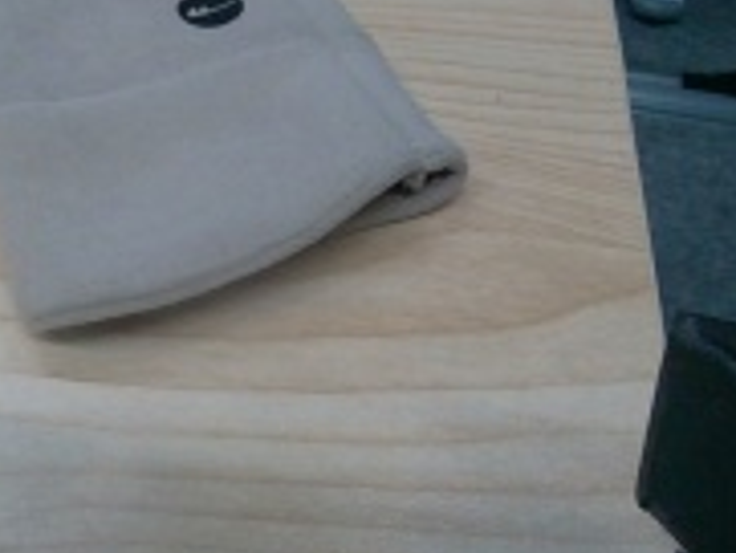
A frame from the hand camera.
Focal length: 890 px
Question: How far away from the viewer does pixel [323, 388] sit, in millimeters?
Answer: Around 141 millimeters.

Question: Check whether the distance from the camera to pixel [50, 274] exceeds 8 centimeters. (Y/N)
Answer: Y

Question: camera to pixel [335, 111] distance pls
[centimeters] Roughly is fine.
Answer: Depth: 17 centimeters.

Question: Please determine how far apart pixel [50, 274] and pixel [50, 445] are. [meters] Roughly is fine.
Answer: The distance is about 0.03 meters.

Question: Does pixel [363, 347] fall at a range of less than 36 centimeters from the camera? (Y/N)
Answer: Y

